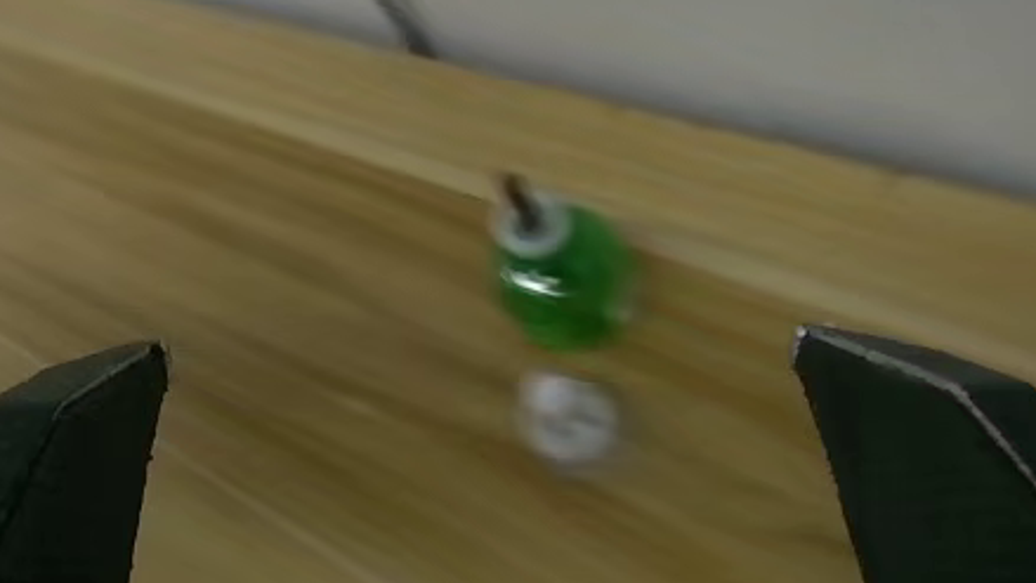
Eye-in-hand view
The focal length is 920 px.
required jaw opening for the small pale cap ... 32 mm
